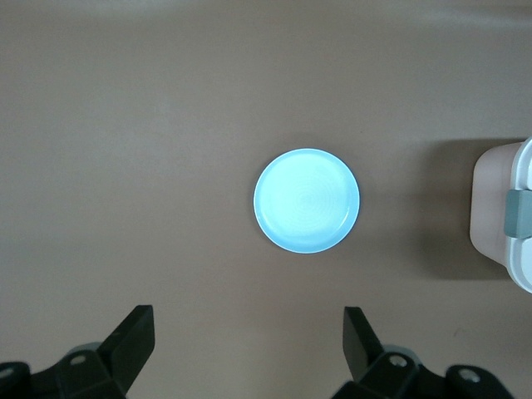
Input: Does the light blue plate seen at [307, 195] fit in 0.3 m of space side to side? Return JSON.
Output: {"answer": true}
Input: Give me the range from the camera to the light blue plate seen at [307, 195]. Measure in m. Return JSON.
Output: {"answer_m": 0.579}
